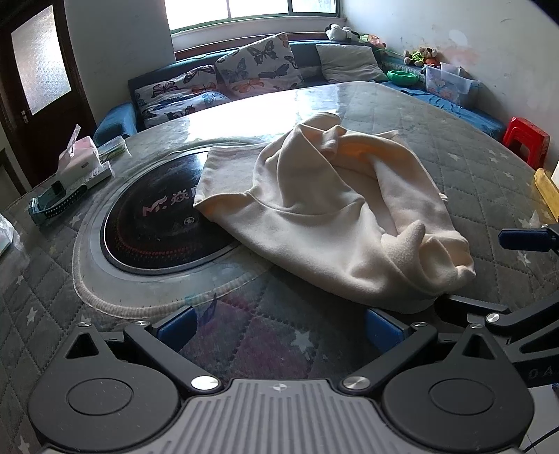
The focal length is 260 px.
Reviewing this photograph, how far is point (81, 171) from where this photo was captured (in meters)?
0.354

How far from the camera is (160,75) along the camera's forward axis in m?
1.456

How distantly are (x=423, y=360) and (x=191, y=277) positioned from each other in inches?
7.43

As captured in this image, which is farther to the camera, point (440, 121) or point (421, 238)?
point (440, 121)

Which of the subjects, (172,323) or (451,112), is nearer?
(172,323)

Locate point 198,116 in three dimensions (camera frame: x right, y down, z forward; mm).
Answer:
(-185, -292, 509)

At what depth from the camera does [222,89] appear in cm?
164.3

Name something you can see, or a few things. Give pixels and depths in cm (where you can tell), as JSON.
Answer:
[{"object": "round cooktop", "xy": [153, 226], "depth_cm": 27.1}, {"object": "stool", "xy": [527, 139]}, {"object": "garment", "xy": [325, 217], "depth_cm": 22.7}]

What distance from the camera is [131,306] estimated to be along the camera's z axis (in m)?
0.198

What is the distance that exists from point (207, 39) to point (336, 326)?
9.075 ft

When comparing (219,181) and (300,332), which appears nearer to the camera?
(300,332)

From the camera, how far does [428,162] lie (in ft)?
1.020

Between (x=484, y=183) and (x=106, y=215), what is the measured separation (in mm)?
526

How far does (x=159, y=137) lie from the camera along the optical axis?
451 mm

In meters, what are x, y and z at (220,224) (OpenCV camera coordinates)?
(-0.058, -0.020, 0.242)

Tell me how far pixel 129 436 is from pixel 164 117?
5.719ft

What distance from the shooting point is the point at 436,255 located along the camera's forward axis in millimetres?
146

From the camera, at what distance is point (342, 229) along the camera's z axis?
0.214 metres
